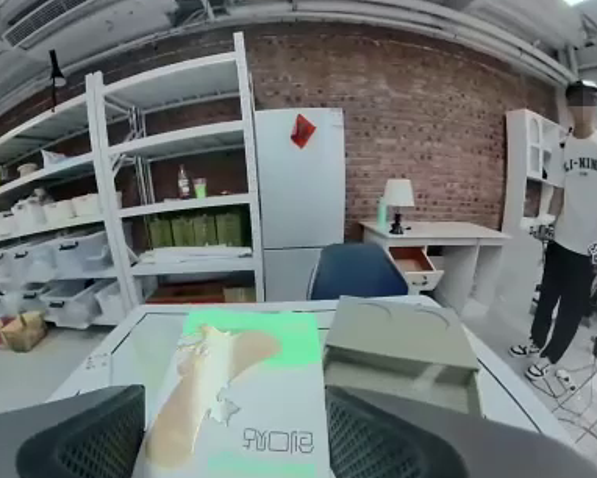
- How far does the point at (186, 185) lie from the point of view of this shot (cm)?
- 142.3 centimetres
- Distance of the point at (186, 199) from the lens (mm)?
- 1453 millimetres
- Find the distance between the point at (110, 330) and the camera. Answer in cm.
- 155.9 centimetres
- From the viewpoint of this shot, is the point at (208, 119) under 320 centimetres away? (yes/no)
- yes
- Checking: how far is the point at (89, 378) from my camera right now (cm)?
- 25.1 centimetres
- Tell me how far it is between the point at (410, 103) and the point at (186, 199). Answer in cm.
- 213.3 centimetres
